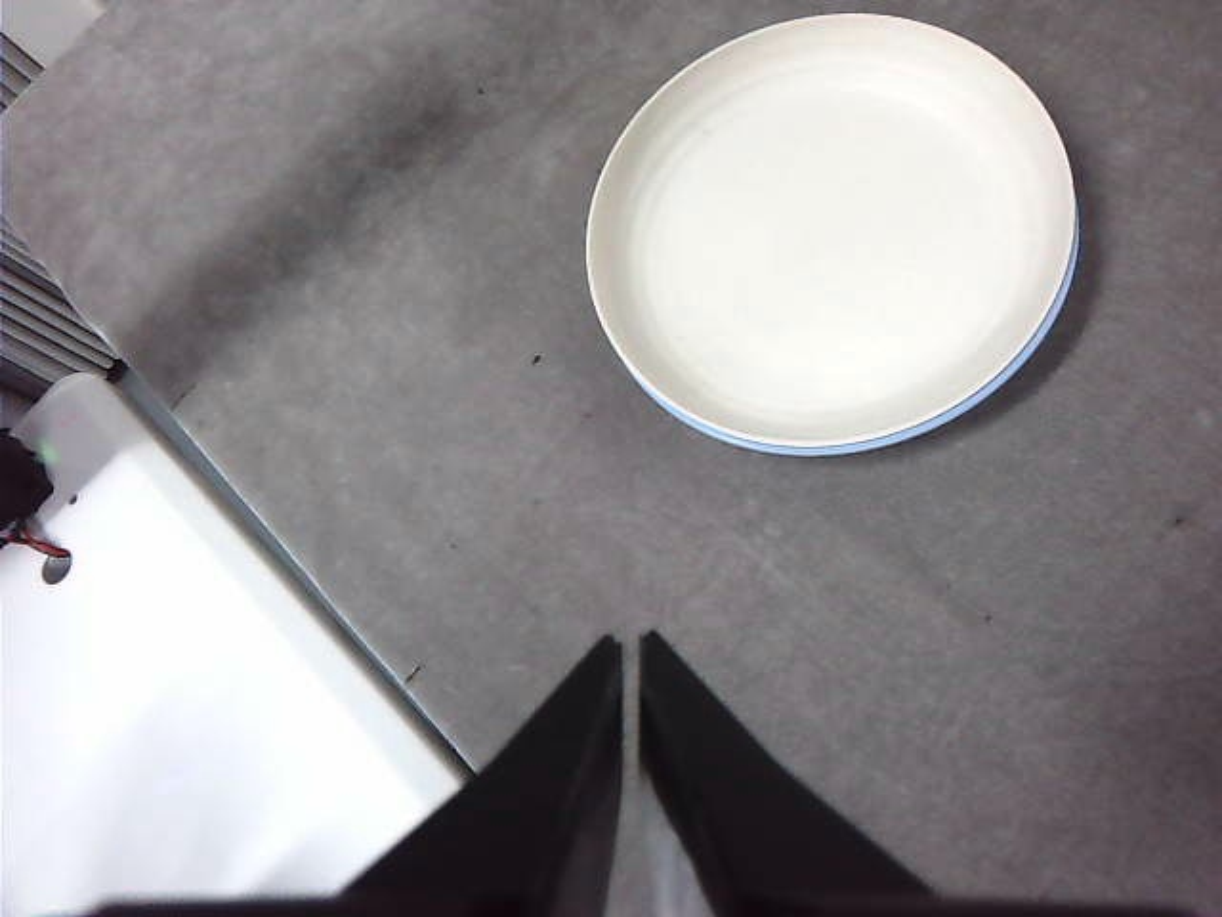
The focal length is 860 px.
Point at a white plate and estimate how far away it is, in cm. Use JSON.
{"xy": [833, 228], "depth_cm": 39.0}
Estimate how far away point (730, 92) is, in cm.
41.9
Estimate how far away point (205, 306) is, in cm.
49.5
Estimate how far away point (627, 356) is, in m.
0.376
